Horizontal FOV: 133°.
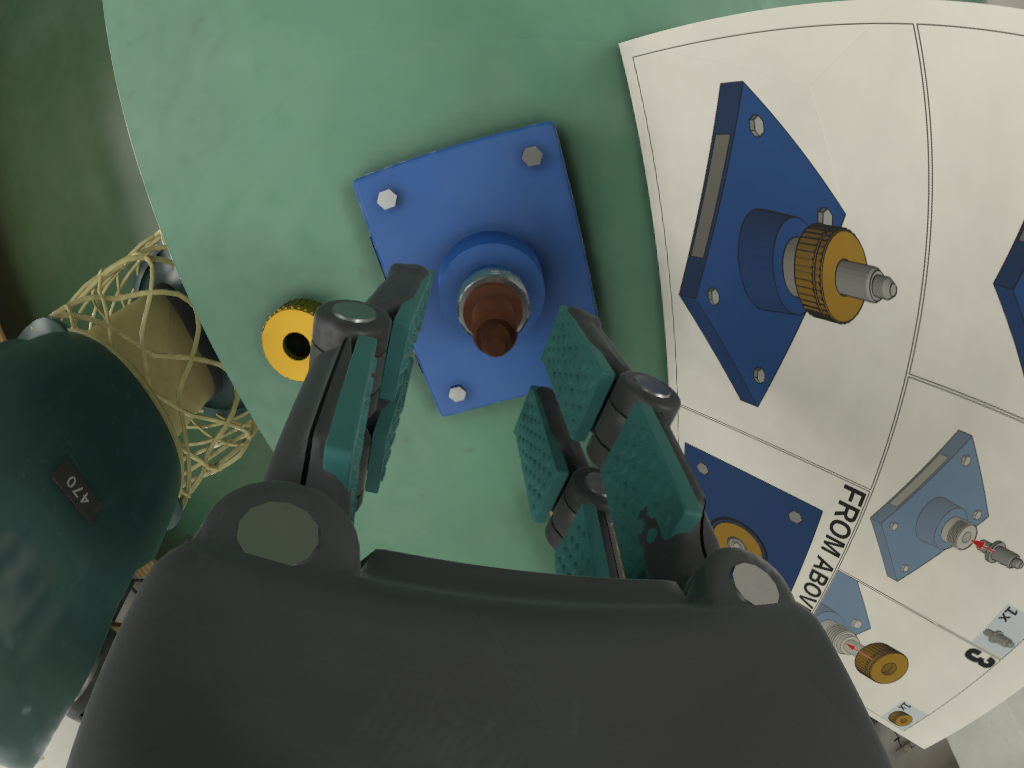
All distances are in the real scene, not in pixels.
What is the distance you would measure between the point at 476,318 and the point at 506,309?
0.012 metres

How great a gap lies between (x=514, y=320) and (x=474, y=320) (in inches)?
0.57

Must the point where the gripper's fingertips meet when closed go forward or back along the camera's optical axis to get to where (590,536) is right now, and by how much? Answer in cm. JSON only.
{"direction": "back", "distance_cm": 3.6}

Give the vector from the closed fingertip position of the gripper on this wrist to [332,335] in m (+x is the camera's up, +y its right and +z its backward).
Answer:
(0.009, -0.023, 0.052)

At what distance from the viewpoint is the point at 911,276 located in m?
0.112

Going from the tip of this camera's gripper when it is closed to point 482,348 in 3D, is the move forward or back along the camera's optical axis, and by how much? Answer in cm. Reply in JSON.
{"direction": "forward", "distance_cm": 1.9}

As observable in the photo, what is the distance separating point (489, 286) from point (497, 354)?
0.036 metres

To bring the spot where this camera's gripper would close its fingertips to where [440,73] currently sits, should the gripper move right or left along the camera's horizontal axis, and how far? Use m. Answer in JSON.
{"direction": "left", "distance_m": 0.024}

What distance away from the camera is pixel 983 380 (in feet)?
0.317

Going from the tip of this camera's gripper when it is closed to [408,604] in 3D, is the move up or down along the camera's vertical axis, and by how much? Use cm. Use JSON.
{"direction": "down", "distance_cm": 1.8}

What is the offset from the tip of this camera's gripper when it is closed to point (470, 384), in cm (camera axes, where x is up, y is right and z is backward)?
(0.0, -1.3, -11.3)

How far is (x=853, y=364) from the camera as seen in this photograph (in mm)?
150

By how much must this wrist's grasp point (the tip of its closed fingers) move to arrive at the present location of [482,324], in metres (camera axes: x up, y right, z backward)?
(0.020, 0.000, -0.022)

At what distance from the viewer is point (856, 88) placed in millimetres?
95

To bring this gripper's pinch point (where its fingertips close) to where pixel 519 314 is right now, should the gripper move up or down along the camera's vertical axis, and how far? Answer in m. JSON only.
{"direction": "up", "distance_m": 0.028}

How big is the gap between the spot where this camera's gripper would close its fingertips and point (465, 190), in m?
0.110

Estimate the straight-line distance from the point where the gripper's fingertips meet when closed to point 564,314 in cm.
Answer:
3.4

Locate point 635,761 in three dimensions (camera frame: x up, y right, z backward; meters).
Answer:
(-0.029, 0.009, -0.024)

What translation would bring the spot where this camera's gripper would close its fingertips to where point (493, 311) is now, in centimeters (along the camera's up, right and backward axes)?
(2.5, 0.3, -2.4)

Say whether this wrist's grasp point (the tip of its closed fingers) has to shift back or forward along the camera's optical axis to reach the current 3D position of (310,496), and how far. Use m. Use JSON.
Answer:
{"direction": "back", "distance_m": 0.088}
